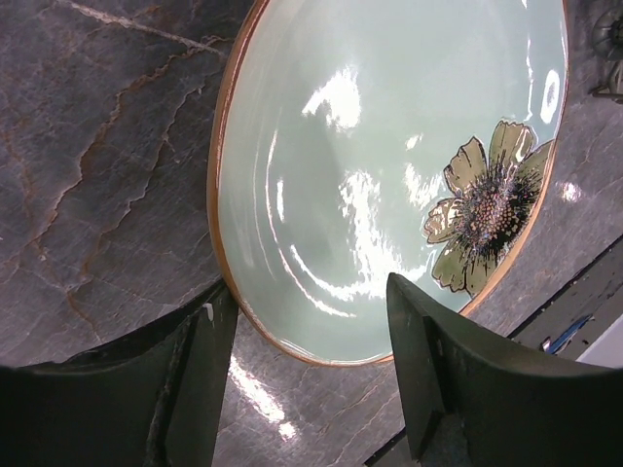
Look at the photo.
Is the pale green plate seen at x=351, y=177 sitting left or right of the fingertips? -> right
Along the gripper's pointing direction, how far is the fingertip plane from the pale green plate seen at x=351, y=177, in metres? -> around 0.051 metres
